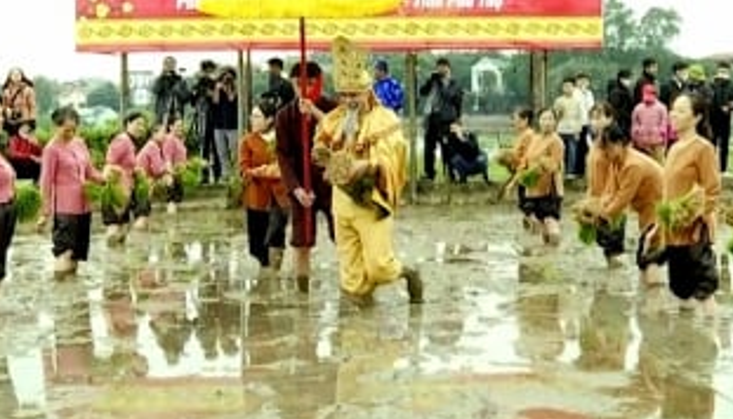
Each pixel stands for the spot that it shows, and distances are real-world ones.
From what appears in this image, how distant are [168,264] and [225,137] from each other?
6848 millimetres

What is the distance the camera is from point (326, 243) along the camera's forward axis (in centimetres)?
1326

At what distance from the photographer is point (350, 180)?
27.3 feet

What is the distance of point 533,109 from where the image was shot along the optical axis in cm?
1564

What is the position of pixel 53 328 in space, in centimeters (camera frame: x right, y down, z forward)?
(-197, 74, 812)

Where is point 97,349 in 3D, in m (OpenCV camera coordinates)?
(-1.53, 0.79, 7.36)

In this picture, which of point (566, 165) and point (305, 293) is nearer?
point (305, 293)

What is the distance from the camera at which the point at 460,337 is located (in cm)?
762

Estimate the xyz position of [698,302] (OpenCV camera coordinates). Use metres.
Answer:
(2.20, 0.61, 8.50)

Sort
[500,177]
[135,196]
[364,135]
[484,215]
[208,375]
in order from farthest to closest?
[500,177] > [484,215] > [135,196] > [364,135] > [208,375]

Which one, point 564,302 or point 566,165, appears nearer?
point 564,302

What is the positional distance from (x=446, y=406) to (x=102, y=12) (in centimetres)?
1273

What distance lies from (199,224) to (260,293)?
5.56m

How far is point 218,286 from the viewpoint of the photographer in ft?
32.5

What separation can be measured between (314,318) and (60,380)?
2.16 metres

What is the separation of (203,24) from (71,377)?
11275 millimetres

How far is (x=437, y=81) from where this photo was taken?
18.0 metres

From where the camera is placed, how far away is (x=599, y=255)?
38.1ft

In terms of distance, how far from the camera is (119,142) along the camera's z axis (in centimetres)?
1269

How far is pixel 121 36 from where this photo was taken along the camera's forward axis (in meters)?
17.4

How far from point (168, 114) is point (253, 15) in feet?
28.3

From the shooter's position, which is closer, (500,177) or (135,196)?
(135,196)

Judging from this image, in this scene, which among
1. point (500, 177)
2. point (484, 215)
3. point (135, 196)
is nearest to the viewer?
point (135, 196)
